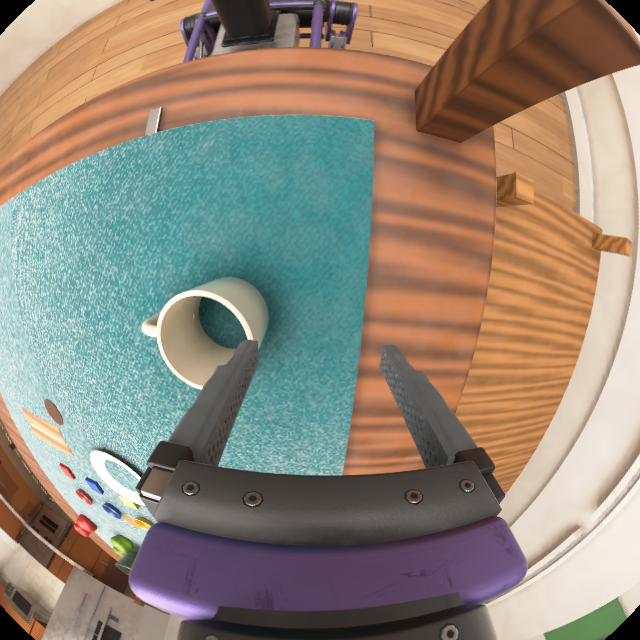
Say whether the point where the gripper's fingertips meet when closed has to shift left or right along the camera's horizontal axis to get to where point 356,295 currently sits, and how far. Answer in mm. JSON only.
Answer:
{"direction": "right", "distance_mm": 38}

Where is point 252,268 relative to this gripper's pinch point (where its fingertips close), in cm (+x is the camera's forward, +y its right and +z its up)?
(8.9, -7.0, 7.5)

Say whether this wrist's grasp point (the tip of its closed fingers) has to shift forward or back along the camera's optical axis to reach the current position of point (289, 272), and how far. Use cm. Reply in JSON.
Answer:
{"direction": "forward", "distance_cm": 9.2}

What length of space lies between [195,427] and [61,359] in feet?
1.51

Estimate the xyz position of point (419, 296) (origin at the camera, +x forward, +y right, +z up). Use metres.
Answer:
(0.279, 0.113, 0.027)

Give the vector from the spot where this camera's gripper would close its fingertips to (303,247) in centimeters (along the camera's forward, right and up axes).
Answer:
(8.4, -1.7, 9.5)

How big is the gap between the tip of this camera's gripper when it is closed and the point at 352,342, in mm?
122

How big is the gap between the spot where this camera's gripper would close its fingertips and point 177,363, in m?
0.14

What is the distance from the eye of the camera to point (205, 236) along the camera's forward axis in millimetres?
244

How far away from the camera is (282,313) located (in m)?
0.27

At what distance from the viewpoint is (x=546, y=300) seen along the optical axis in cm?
54.4

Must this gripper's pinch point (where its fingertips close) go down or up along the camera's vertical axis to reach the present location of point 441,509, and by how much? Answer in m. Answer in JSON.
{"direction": "down", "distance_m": 0.021}

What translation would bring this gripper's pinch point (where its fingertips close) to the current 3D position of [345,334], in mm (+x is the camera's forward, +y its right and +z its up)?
(113, 28, 7)

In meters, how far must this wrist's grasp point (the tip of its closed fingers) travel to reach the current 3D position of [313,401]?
0.16

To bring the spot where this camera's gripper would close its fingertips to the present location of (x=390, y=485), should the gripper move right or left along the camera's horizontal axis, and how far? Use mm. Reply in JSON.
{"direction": "right", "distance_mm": 17}

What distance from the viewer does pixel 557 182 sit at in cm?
87.7

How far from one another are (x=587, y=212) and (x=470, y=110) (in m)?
1.62

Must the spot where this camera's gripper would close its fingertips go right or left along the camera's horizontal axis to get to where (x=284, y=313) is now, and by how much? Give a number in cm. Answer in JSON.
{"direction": "left", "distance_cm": 3.8}

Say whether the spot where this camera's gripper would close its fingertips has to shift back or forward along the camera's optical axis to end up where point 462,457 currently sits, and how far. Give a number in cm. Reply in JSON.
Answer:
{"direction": "back", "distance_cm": 9.9}

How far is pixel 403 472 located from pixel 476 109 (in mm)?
265
